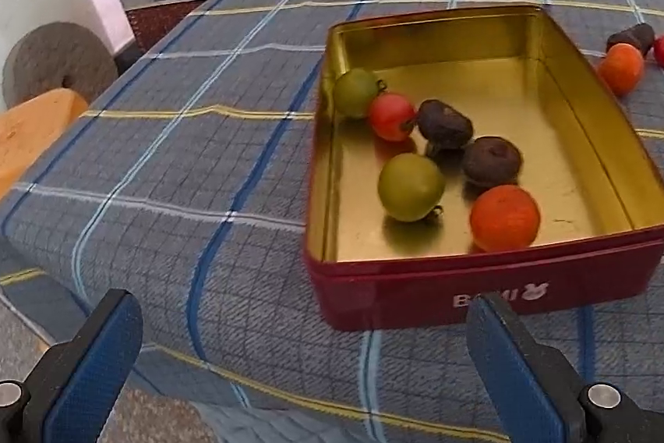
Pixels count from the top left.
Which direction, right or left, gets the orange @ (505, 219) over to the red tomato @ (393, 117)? left
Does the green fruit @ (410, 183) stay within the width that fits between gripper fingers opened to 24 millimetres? no
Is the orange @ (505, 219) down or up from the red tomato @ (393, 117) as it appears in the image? down
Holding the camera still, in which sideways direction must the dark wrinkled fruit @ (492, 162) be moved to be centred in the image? left
